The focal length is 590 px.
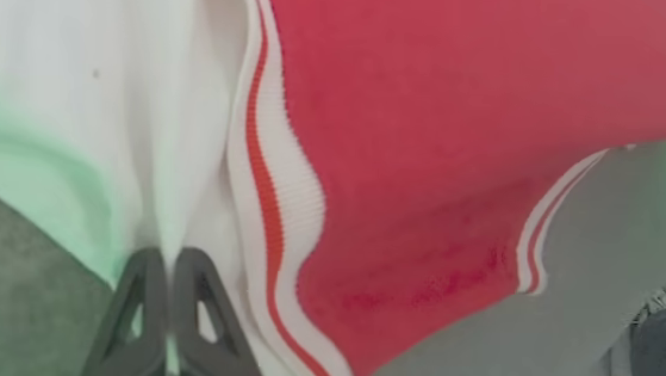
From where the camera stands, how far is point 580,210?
0.841 feet

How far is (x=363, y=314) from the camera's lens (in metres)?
0.148

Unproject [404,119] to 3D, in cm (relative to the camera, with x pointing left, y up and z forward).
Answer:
(-1.6, 1.6, 14.9)

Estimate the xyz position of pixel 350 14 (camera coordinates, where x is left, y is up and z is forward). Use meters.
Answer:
(-0.004, 0.042, 0.147)

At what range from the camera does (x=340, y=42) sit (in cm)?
14.2

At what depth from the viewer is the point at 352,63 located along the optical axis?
0.144 m

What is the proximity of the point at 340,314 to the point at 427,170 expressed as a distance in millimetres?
41

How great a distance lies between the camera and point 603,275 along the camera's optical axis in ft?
0.850

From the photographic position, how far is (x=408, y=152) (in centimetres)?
14.8

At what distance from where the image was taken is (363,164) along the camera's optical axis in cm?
13.6

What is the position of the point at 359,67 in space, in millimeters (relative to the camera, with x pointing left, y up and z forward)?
(-6, 29, 145)

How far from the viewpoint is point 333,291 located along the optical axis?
139mm

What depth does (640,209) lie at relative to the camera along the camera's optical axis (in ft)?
0.965
